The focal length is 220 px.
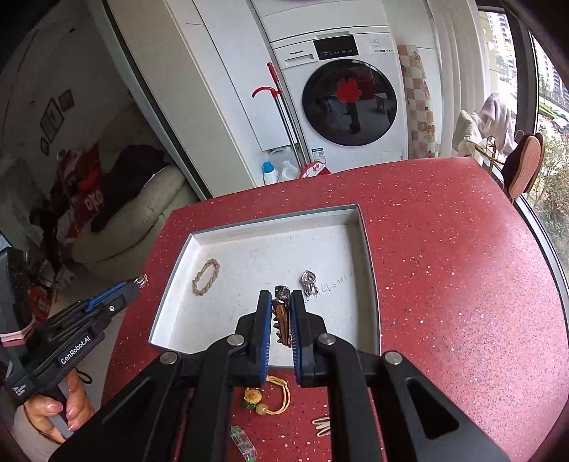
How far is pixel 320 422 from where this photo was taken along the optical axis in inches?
6.30

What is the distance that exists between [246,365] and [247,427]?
0.196m

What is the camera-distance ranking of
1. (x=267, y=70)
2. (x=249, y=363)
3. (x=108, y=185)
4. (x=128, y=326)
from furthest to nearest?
1. (x=108, y=185)
2. (x=267, y=70)
3. (x=128, y=326)
4. (x=249, y=363)

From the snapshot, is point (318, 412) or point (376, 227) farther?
point (376, 227)

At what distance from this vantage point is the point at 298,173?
1.204 meters

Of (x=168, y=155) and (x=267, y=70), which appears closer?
(x=267, y=70)

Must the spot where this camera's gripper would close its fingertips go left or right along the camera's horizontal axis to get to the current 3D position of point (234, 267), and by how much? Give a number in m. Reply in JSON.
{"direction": "left", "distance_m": 0.069}

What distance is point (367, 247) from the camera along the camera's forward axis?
24.2cm

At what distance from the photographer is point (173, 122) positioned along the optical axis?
810 millimetres

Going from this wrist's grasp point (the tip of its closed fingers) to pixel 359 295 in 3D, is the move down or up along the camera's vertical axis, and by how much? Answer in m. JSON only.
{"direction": "down", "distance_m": 0.024}

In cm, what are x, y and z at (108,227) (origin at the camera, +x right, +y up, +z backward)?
(-92.3, 8.5, -92.8)

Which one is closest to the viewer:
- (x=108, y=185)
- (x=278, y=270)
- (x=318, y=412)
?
(x=318, y=412)

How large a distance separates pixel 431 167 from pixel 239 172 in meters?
0.859

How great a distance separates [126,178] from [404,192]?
1310 mm

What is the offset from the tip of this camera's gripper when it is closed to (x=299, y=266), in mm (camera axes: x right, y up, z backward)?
(28, 5, -164)

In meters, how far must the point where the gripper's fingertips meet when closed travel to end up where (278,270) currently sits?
0.172

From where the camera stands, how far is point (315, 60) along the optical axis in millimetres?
750

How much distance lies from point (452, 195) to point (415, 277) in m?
0.183

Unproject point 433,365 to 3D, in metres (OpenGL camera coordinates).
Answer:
(0.160, -0.126, -0.156)

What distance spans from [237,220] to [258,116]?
0.915 m

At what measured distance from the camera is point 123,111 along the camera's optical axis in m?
1.035

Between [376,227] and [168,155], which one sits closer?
[376,227]

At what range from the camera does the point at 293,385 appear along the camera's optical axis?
198 mm

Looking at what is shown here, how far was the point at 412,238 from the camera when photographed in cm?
26.3

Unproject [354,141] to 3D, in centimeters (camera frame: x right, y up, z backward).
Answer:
(41.7, 55.8, -105.5)

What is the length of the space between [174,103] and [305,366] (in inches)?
41.00

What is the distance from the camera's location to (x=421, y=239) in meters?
0.256
